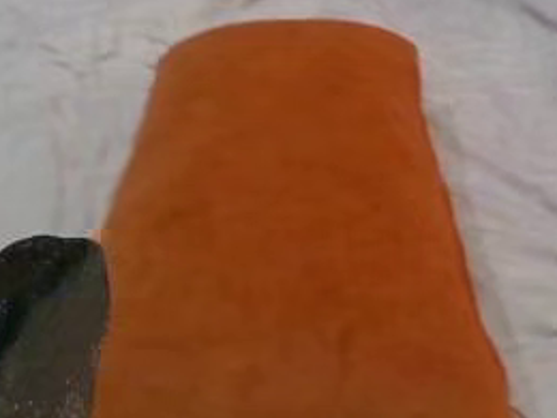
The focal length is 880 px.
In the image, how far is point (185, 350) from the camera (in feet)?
1.343

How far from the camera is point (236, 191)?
50.7cm

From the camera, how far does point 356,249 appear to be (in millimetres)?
458

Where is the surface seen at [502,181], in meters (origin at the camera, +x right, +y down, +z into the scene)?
(0.182, -0.022, 0.700)

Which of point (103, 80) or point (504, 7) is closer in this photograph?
point (103, 80)

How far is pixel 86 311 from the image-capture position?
0.312 ft

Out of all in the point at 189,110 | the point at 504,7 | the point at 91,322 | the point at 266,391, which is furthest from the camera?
the point at 504,7

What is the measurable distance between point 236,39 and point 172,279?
31.3 cm

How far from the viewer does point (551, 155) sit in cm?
72.8

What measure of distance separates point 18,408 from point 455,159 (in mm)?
682

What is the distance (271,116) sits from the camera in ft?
1.902

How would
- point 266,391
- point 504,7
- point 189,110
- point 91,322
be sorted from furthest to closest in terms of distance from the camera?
1. point 504,7
2. point 189,110
3. point 266,391
4. point 91,322

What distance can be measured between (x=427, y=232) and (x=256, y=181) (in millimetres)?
106

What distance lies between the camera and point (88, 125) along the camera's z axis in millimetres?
783

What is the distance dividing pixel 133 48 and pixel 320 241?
0.514 metres

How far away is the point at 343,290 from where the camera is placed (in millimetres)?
433

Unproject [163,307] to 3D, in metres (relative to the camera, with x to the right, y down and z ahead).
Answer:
(-0.057, 0.049, 0.436)

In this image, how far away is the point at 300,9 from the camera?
1001 mm

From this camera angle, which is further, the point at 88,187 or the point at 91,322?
the point at 88,187

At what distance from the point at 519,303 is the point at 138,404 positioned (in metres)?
0.282

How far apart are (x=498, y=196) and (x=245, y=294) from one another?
1.042 ft

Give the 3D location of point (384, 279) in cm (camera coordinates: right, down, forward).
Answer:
(5.4, 3.6, 44.0)

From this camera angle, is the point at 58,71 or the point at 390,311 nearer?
the point at 390,311
